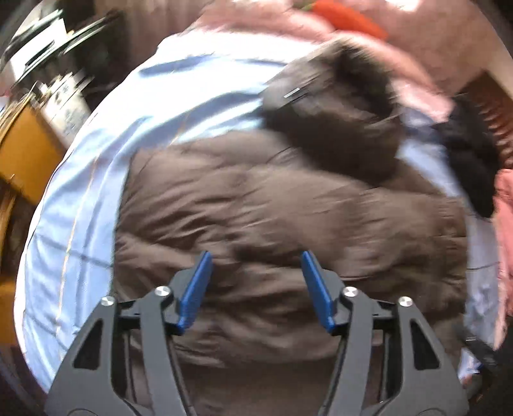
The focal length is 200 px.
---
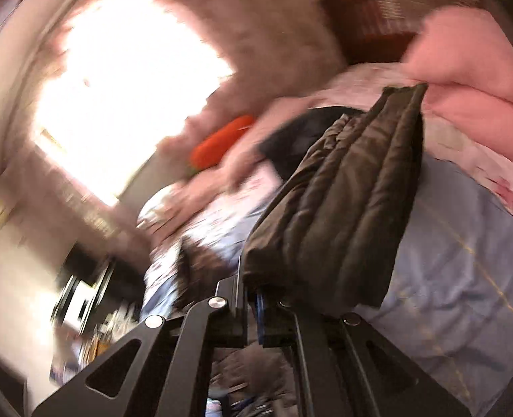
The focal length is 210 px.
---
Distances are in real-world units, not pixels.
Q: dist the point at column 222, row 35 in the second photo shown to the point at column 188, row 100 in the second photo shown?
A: Approximately 0.526 m
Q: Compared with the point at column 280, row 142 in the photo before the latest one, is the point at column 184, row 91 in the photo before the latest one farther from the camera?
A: Yes
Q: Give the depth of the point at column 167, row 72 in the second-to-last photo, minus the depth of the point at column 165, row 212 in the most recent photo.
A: -0.765 m
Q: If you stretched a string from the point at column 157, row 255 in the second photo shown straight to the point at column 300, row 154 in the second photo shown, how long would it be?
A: Approximately 1.130 m
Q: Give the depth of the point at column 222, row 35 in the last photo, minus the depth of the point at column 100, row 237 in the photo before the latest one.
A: 0.752 m
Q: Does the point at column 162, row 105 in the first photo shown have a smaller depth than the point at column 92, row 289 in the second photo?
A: Yes
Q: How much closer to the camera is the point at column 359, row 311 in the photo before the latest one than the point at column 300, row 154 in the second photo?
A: 0.399 m
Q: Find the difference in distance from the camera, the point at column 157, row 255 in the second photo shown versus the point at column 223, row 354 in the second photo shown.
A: Approximately 0.785 m
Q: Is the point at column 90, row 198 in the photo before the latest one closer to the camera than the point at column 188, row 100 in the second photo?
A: Yes
